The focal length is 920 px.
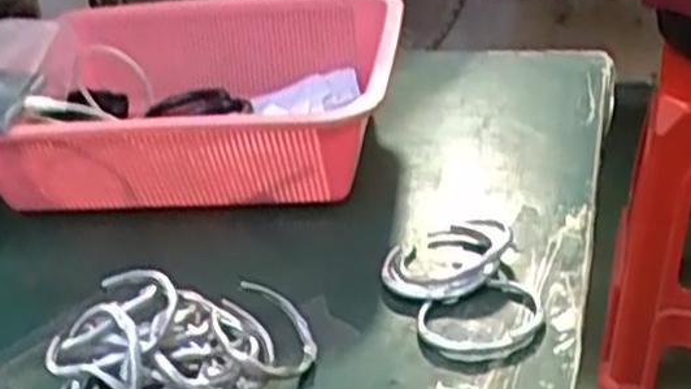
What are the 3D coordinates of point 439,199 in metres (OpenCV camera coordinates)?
(0.060, 0.003, 0.590)

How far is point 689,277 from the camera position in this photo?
165.2 cm

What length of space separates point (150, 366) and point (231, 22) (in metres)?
0.338

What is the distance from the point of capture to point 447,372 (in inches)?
17.70

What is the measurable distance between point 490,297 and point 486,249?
3.5 cm

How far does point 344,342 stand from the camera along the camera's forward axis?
0.478 metres

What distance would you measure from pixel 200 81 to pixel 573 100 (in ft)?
0.924

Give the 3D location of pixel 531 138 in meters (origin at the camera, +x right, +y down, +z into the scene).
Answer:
(0.124, -0.037, 0.614)

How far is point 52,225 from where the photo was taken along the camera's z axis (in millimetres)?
609

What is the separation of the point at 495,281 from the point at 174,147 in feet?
0.676

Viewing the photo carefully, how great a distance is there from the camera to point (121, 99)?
0.698 m

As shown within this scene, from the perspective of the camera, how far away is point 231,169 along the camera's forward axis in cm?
56.2

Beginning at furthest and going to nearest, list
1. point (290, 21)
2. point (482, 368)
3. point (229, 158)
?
point (290, 21)
point (229, 158)
point (482, 368)

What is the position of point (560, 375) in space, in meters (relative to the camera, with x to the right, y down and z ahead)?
(0.104, 0.088, 0.447)

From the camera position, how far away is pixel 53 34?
0.599 meters

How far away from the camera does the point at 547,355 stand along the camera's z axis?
0.458 metres

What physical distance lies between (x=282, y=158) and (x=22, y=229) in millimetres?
194

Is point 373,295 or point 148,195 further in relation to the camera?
point 148,195

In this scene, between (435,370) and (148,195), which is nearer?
(435,370)

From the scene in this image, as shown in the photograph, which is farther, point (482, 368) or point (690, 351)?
point (690, 351)

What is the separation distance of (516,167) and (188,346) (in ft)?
0.861

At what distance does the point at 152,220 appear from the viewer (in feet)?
1.916

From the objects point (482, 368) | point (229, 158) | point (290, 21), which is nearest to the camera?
point (482, 368)
